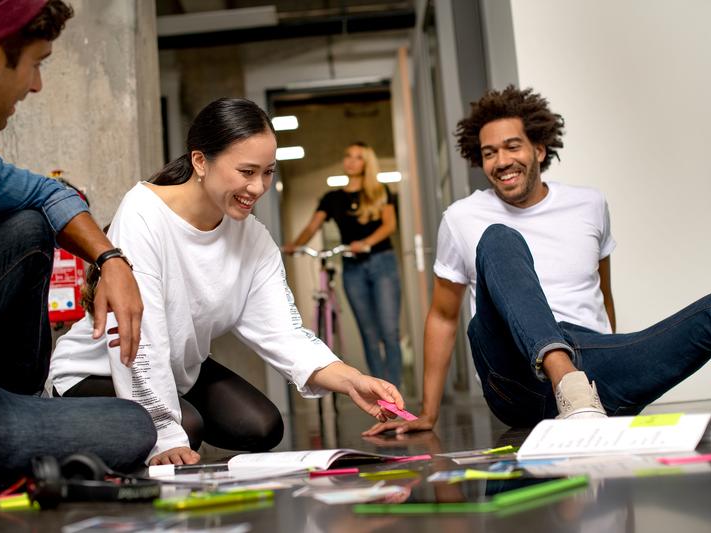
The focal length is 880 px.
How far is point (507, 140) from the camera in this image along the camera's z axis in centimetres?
259

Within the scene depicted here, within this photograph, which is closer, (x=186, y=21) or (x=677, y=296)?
(x=677, y=296)

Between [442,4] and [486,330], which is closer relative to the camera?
[486,330]

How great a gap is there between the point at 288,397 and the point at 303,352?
3.98 meters

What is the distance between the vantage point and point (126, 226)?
2.01 meters

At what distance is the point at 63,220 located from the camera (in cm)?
171

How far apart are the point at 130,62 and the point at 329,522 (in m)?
2.98

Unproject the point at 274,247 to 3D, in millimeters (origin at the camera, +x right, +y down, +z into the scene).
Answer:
(-217, -51, 2358)

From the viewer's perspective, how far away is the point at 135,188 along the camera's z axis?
216cm

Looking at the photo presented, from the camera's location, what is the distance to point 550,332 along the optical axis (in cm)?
180

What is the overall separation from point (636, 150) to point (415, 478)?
2.50 metres

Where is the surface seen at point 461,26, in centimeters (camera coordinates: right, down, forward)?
(50, -114, 417)

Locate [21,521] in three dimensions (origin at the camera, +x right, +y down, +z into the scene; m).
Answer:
(-0.42, 0.32, 1.12)

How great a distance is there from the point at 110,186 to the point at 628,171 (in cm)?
204

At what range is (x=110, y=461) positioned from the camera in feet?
5.28

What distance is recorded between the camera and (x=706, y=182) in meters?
3.47

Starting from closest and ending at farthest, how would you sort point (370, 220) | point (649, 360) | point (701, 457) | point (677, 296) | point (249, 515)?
point (249, 515), point (701, 457), point (649, 360), point (677, 296), point (370, 220)

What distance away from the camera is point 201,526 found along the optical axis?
0.94 meters

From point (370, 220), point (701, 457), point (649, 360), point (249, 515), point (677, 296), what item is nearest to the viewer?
point (249, 515)

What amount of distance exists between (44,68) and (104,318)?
2.38m

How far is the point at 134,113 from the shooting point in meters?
3.55

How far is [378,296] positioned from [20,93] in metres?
4.28

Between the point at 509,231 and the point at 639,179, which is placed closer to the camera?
the point at 509,231
